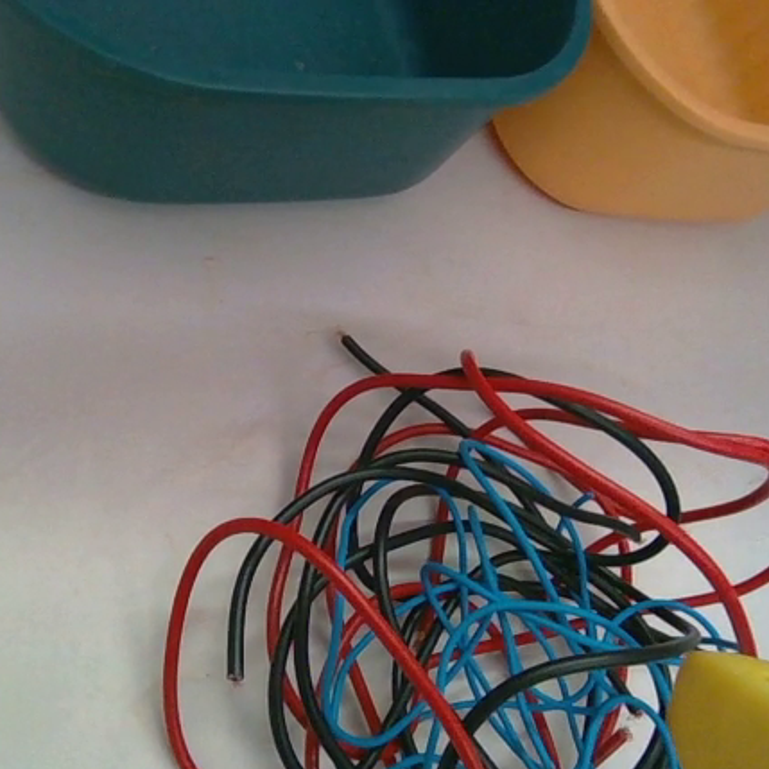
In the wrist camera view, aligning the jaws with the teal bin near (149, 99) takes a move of 1 inch to the left and 3 inches up.
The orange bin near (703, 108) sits 8 inches from the gripper's fingertips.
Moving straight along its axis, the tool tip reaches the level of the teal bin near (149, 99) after 3 inches.
